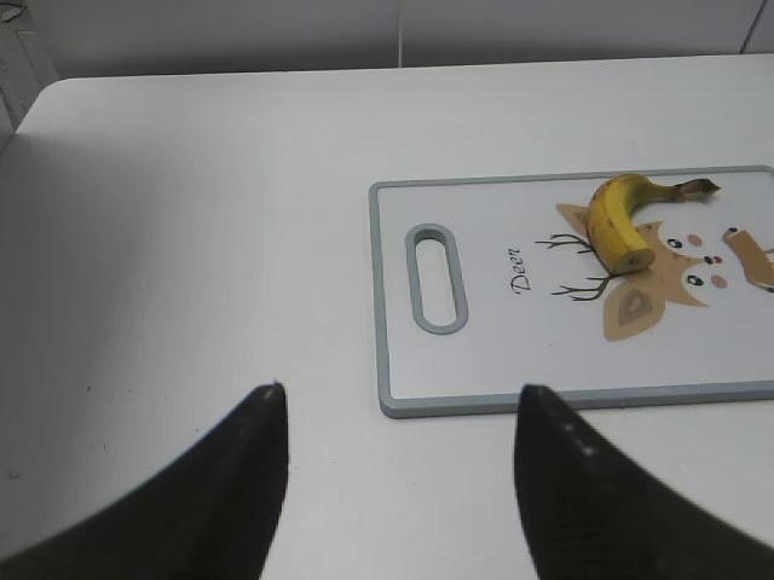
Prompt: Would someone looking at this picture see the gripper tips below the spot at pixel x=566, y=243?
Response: yes

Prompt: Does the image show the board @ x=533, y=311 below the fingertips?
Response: no

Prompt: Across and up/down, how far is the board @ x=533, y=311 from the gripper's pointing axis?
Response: 0.102 m right, 0.107 m down

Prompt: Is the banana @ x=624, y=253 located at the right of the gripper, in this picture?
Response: yes

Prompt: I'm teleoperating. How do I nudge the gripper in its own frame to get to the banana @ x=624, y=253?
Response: 0.168 m right, 0.069 m down, 0.314 m forward

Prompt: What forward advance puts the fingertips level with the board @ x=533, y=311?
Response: 0.296 m

